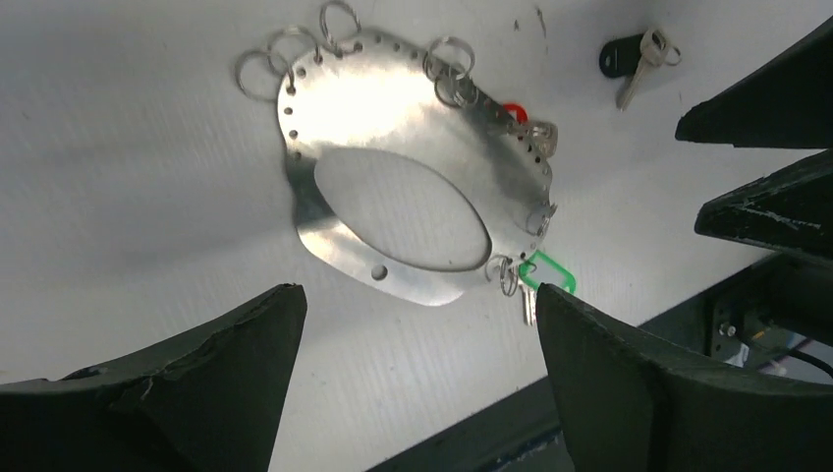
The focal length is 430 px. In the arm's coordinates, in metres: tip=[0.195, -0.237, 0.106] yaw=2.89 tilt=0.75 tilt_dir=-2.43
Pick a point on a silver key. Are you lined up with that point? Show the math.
Silver key: at (654, 46)
Going straight down, the gripper lands at: (342, 234)
Gap right in the image: about 0.206 m
Gap up in the image: about 0.103 m
Image right, in the arm's axes = (cos(yaw), sin(yaw)) = (cos(2.89), sin(2.89)) = (-0.969, 0.249)
Image up, in the arm's axes = (-sin(yaw), cos(yaw)) = (-0.249, -0.969)
Move = gap right * image right + gap up * image up = 0.206 * (-0.969, 0.249) + 0.103 * (-0.249, -0.969) = (-0.225, -0.049) m
New position = tip + move = (0.195, -0.237) + (-0.225, -0.049) = (-0.030, -0.286) m
Length of the move = sqrt((-0.225)^2 + (-0.049)^2) = 0.230 m
Lined up (within 0.02 m)? 0.230 >= 0.02, so no
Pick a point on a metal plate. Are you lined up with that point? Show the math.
Metal plate: at (362, 103)
Going straight down, the gripper lands at: (342, 234)
Gap right in the image: about 0.013 m
Gap up in the image: about 0.065 m
Image right, in the arm's axes = (cos(yaw), sin(yaw)) = (cos(2.89), sin(2.89)) = (-0.969, 0.249)
Image up, in the arm's axes = (-sin(yaw), cos(yaw)) = (-0.249, -0.969)
Move = gap right * image right + gap up * image up = 0.013 * (-0.969, 0.249) + 0.065 * (-0.249, -0.969) = (-0.029, -0.060) m
New position = tip + move = (0.195, -0.237) + (-0.029, -0.060) = (0.166, -0.297) m
Length of the move = sqrt((-0.029)^2 + (-0.060)^2) = 0.067 m
Lined up (within 0.02 m)? 0.067 >= 0.02, so no
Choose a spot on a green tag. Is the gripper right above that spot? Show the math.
Green tag: at (539, 270)
Going straight down, the gripper lands at: (342, 234)
Gap right in the image: about 0.129 m
Gap up in the image: about -0.038 m
Image right, in the arm's axes = (cos(yaw), sin(yaw)) = (cos(2.89), sin(2.89)) = (-0.969, 0.249)
Image up, in the arm's axes = (-sin(yaw), cos(yaw)) = (-0.249, -0.969)
Move = gap right * image right + gap up * image up = 0.129 * (-0.969, 0.249) + (-0.038) * (-0.249, -0.969) = (-0.116, 0.069) m
New position = tip + move = (0.195, -0.237) + (-0.116, 0.069) = (0.079, -0.168) m
Length of the move = sqrt((-0.116)^2 + 0.069^2) = 0.135 m
Lined up (within 0.02 m)? 0.135 >= 0.02, so no
